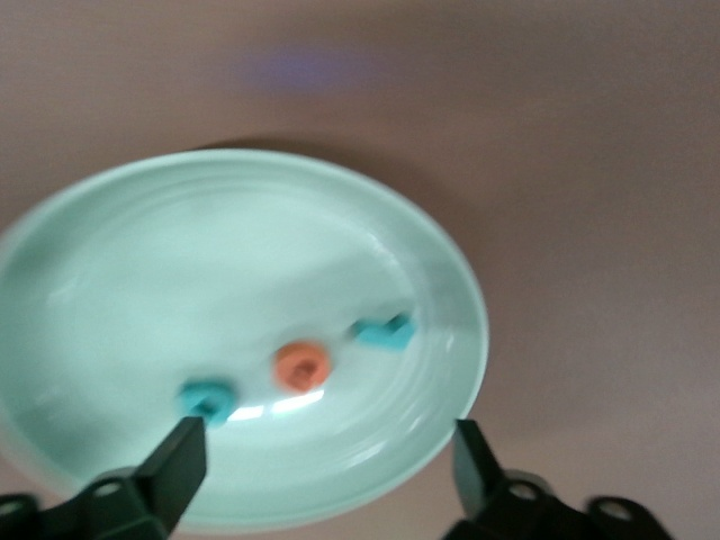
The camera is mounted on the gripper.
[INFO] the green plate @ column 170, row 259 left-right relation to gripper: left
[INFO] depth of the green plate @ column 170, row 259: 6.6 inches
[INFO] the green plate @ column 170, row 259 above/below tool axis (wrist cam): up by 2.5 inches
